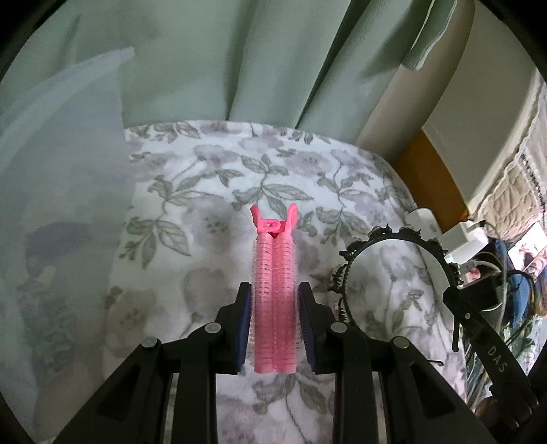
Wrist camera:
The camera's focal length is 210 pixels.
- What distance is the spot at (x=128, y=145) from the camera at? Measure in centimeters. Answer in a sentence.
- The estimated depth of the spot at (x=128, y=145) from the camera is 24.4cm.
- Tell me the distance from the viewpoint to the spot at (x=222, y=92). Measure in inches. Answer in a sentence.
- The distance between the lens and the spot at (x=222, y=92) is 9.9in.
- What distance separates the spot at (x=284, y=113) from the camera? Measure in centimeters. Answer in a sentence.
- Measured from the camera, the spot at (x=284, y=113) is 28.6cm away.
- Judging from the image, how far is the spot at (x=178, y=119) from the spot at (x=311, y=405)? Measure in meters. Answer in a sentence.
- The spot at (x=178, y=119) and the spot at (x=311, y=405) sit about 0.400m from each other.
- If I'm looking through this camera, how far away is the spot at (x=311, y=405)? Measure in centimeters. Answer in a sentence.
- The depth of the spot at (x=311, y=405) is 12.9cm.
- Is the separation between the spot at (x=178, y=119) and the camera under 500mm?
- Yes
